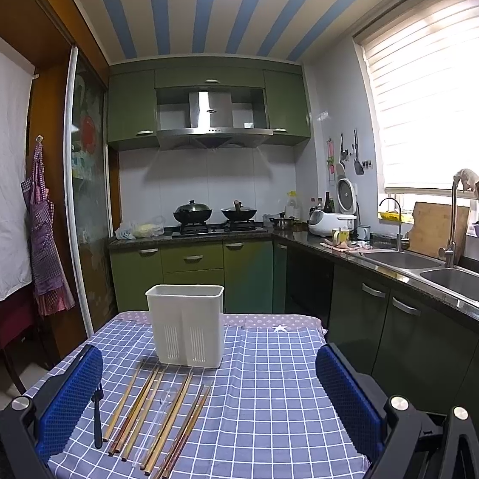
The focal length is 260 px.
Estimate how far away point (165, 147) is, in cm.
215.1
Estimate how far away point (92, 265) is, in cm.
161.4
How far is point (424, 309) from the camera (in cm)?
57.0
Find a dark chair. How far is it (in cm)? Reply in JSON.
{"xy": [4, 335], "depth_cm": 113.3}
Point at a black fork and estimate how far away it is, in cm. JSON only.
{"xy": [97, 414], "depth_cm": 37.2}
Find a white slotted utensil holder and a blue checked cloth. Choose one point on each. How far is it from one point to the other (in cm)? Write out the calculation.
White slotted utensil holder: at (187, 325), depth ≈ 48.6 cm
Blue checked cloth: at (272, 420), depth ≈ 35.3 cm
Difference in the image plane ≈ 19.1 cm
Depth difference = 48.6 − 35.3 = 13.3 cm
Straight-line distance = √(difference in the image plane² + depth difference²) = √(19.1² + 13.3²) = 23.3 cm
